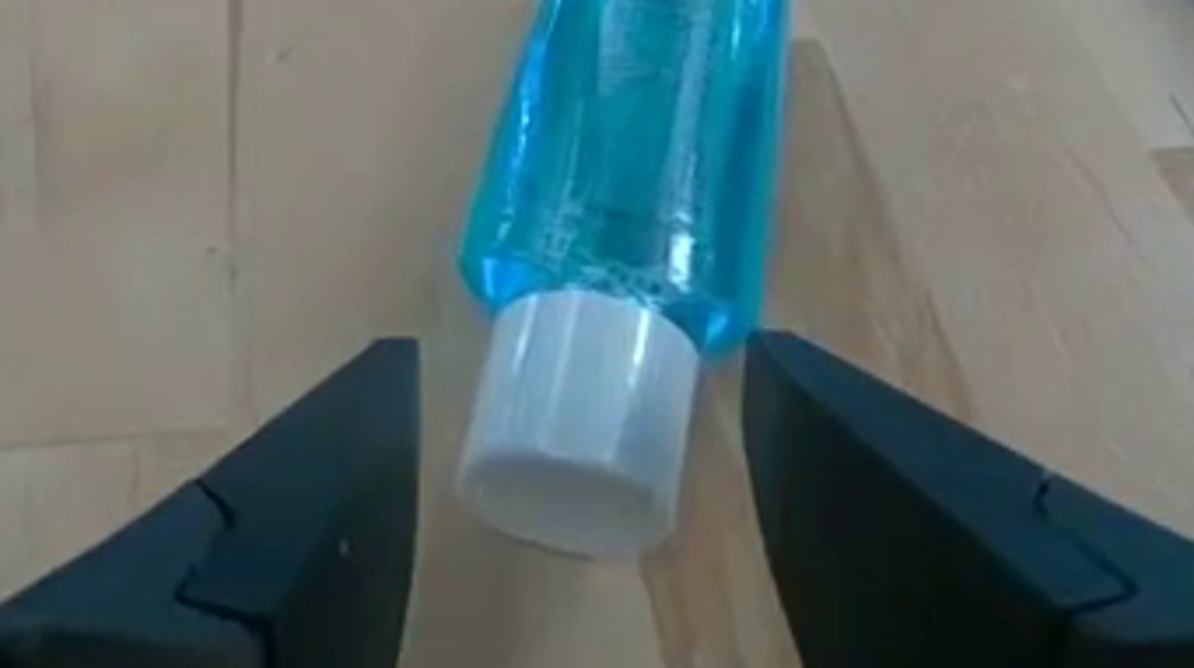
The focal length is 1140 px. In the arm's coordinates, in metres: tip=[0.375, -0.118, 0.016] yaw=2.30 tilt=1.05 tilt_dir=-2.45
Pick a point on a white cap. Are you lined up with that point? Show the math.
White cap: pixel (572, 466)
Spot straight below the gripper: (589, 386)
Error right in the picture ≈ -0.002 m
Error up in the picture ≈ -0.008 m
Picture right, in the arm's axes = (cos(yaw), sin(yaw)) = (cos(2.30), sin(2.30)) = (-0.666, 0.746)
Picture up, in the arm's axes = (-sin(yaw), cos(yaw)) = (-0.746, -0.666)
Move = error right × picture right + error up × picture up = -0.002 × (-0.666, 0.746) + (-0.008) × (-0.746, -0.666) = (0.007, 0.004) m
Target = tip + move = (0.375, -0.118) + (0.007, 0.004) = (0.382, -0.114) m
Distance to move = √(0.007² + 0.004²) = 0.008 m
Lined up (within 0.02 m)? 0.008 < 0.02, so yes
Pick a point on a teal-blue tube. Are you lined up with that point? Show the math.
Teal-blue tube: pixel (628, 180)
Spot straight below the gripper: (589, 386)
Error right in the picture ≈ 0.006 m
Error up in the picture ≈ 0.026 m
Picture right, in the arm's axes = (cos(yaw), sin(yaw)) = (cos(2.30), sin(2.30)) = (-0.666, 0.746)
Picture up, in the arm's axes = (-sin(yaw), cos(yaw)) = (-0.746, -0.666)
Move = error right × picture right + error up × picture up = 0.006 × (-0.666, 0.746) + 0.026 × (-0.746, -0.666) = (-0.023, -0.013) m
Target = tip + move = (0.375, -0.118) + (-0.023, -0.013) = (0.352, -0.131) m
Distance to move = √((-0.023)² + (-0.013)²) = 0.026 m
Lined up (within 0.02 m)? 0.026 ≥ 0.02, so no
